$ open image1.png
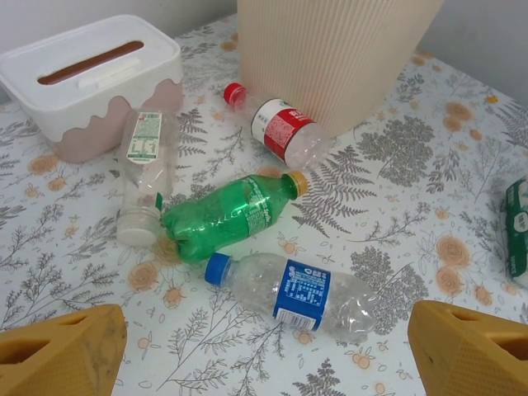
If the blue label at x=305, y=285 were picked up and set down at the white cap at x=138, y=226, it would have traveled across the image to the left.
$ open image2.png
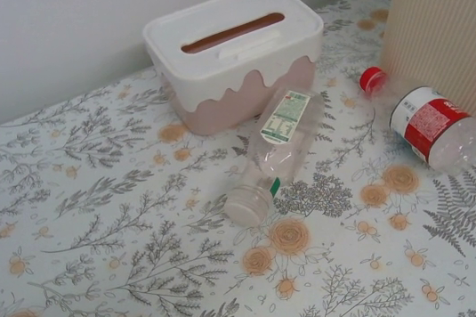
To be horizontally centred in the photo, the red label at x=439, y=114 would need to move left.
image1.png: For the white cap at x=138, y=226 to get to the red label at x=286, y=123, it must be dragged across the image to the right.
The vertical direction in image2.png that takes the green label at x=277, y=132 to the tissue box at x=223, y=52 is up.
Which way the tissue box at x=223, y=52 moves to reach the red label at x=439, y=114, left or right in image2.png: right.
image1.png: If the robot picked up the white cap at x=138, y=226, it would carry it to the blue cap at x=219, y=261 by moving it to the right in the frame.
